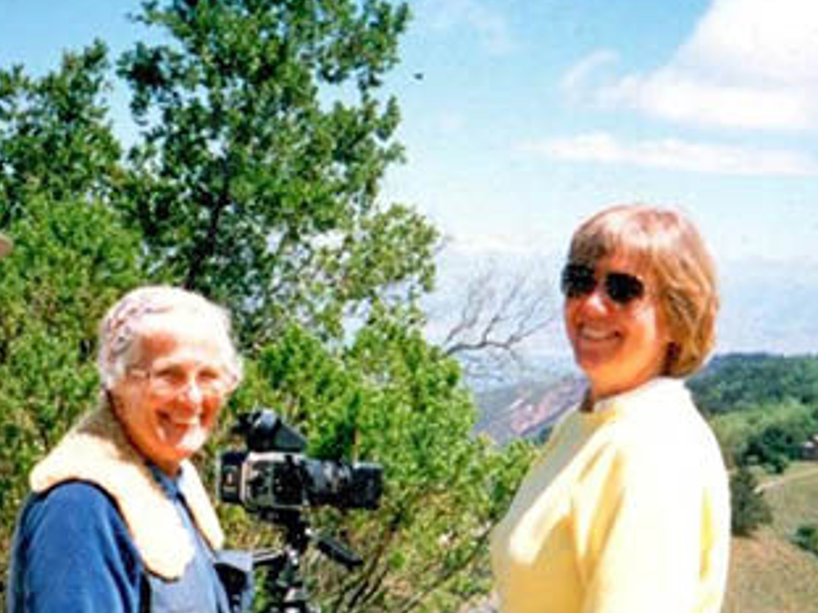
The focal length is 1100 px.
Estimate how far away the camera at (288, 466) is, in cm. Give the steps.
Opposite edges: (232, 429), (380, 501)
Actual span ≈ 33.7 cm
Apparent span = sqrt((380 - 232)^2 + (501 - 429)^2) = 165 px
Distance from the camera = focal length * actual span / apparent span = 1100 * 33.7 / 165 = 224.7 cm
